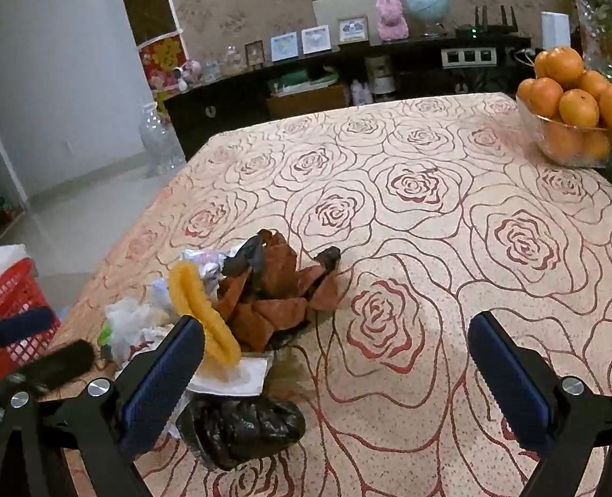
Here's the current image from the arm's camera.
1. Please tell me the depth of the spot at pixel [488, 342] as seen from the camera. Answer in cm. Roughly is fine. Say it as you would aloud.
Nine centimetres
2. Please tell me the depth of the spot at pixel [542, 167] as seen from the camera. Answer in cm. Roughly is fine. Say it as you would aloud.
Thirty-one centimetres
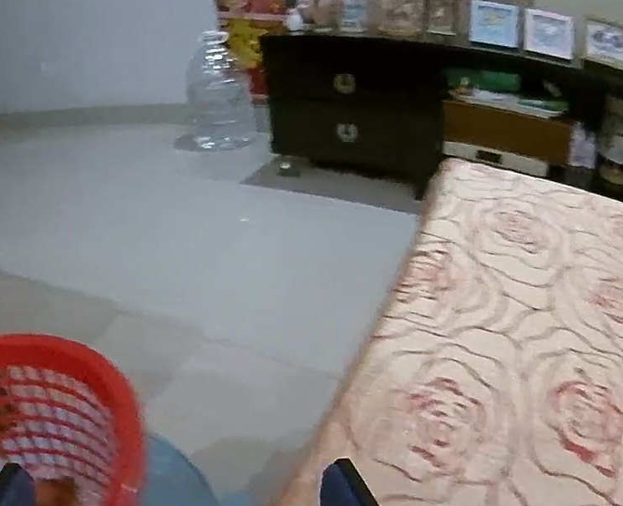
3. Please tell me the depth of the spot at pixel [487, 17] as seen from the camera. Answer in cm. Roughly is fine. Say it as you would aloud.
One hundred eighteen centimetres
4. Please tell me the depth of the spot at pixel [94, 290] as seen from the camera. Answer in cm. Roughly is fine. Say it as you would aloud.
One hundred nine centimetres
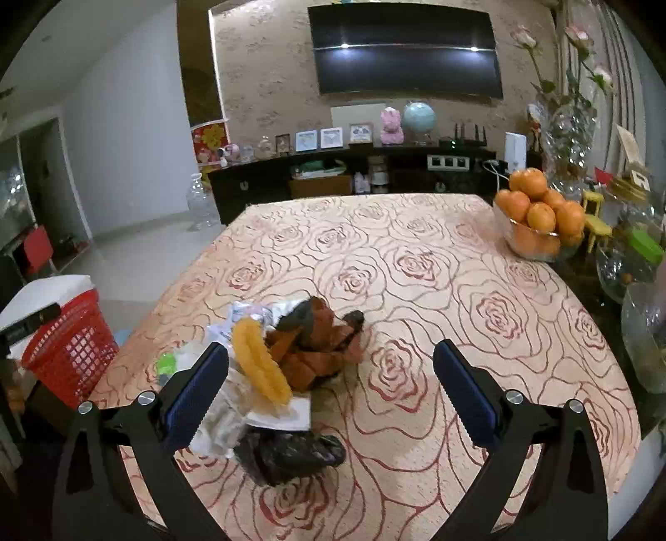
5. Please tell me the depth of the spot at pixel [440, 298] as seen from the camera. Answer in cm. Roughly is fine. Say it as you would aloud.
Twenty-nine centimetres
6. Please tell me the depth of the spot at pixel [401, 91] as seen from the camera. Answer in cm. Roughly is fine. Say it as you would aloud.
One hundred thirty-two centimetres
